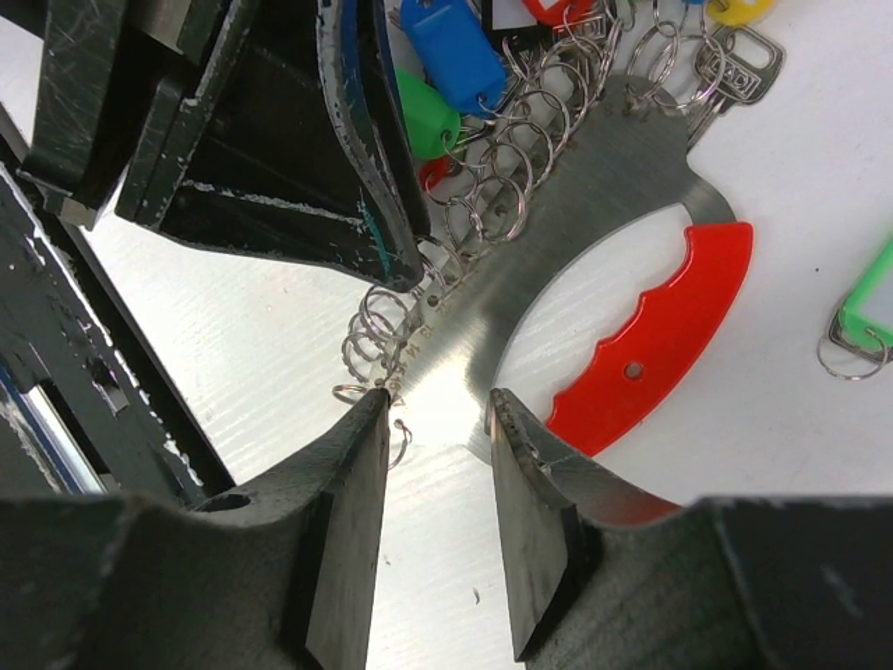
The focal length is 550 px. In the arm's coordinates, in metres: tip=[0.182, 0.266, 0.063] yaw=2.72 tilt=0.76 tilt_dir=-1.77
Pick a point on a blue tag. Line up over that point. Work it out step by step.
Blue tag: pixel (466, 70)
Spot straight below the gripper: (471, 360)
Offset right in the picture ~ 0.000 m
Offset up in the picture ~ 0.098 m
Picture right, in the arm's axes = (cos(yaw), sin(yaw)) = (cos(2.72), sin(2.72)) = (-0.912, 0.409)
Picture up, in the arm's axes = (-sin(yaw), cos(yaw)) = (-0.409, -0.912)
Move = offset right * picture right + offset up * picture up = 0.000 * (-0.912, 0.409) + 0.098 * (-0.409, -0.912) = (-0.040, -0.089) m
Target = tip + move = (0.182, 0.266) + (-0.040, -0.089) = (0.142, 0.177) m
Distance to move = sqrt((-0.040)**2 + (-0.089)**2) = 0.098 m
Lined up already (within 0.02 m)? 0.098 >= 0.02, so no
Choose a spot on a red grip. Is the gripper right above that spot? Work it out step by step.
Red grip: pixel (636, 366)
Spot straight below the gripper: (471, 360)
Offset right in the picture ~ 0.058 m
Offset up in the picture ~ 0.001 m
Picture right, in the arm's axes = (cos(yaw), sin(yaw)) = (cos(2.72), sin(2.72)) = (-0.912, 0.409)
Picture up, in the arm's axes = (-sin(yaw), cos(yaw)) = (-0.409, -0.912)
Move = offset right * picture right + offset up * picture up = 0.058 * (-0.912, 0.409) + 0.001 * (-0.409, -0.912) = (-0.053, 0.023) m
Target = tip + move = (0.182, 0.266) + (-0.053, 0.023) = (0.129, 0.289) m
Distance to move = sqrt((-0.053)**2 + 0.023**2) = 0.058 m
Lined up (within 0.02 m)? 0.058 >= 0.02, so no
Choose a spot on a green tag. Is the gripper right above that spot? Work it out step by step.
Green tag: pixel (433, 122)
Spot straight below the gripper: (471, 360)
Offset right in the picture ~ -0.012 m
Offset up in the picture ~ 0.082 m
Picture right, in the arm's axes = (cos(yaw), sin(yaw)) = (cos(2.72), sin(2.72)) = (-0.912, 0.409)
Picture up, in the arm's axes = (-sin(yaw), cos(yaw)) = (-0.409, -0.912)
Move = offset right * picture right + offset up * picture up = -0.012 * (-0.912, 0.409) + 0.082 * (-0.409, -0.912) = (-0.023, -0.080) m
Target = tip + move = (0.182, 0.266) + (-0.023, -0.080) = (0.159, 0.186) m
Distance to move = sqrt((-0.023)**2 + (-0.080)**2) = 0.083 m
Lined up (within 0.02 m)? 0.083 >= 0.02, so no
